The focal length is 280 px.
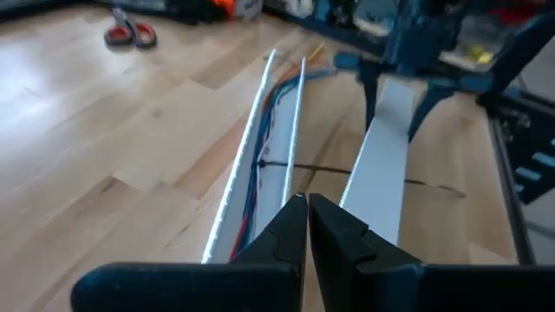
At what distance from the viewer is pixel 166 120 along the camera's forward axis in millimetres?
341

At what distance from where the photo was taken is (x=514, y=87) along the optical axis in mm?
563

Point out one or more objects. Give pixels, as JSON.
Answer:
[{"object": "coloured cables", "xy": [259, 148]}]

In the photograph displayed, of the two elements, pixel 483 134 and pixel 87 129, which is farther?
pixel 483 134

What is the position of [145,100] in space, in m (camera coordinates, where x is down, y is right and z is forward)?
(-0.074, -0.172, 0.358)

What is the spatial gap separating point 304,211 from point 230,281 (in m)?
0.06

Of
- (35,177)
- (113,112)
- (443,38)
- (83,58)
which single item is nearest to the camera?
(35,177)

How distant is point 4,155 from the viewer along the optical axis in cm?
26.5

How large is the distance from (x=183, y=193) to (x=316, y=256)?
0.705ft

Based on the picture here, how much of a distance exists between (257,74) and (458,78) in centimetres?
28.2

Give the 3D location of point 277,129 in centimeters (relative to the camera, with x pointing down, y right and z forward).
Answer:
(-3.9, -0.4, 37.1)

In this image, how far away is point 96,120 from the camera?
12.51 inches

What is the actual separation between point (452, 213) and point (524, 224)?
104mm

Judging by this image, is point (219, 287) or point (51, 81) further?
point (51, 81)

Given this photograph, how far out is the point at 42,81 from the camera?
345 millimetres

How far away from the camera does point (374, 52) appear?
24.06 inches

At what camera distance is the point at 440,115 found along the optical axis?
0.49 m

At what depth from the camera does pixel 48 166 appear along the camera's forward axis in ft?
0.87
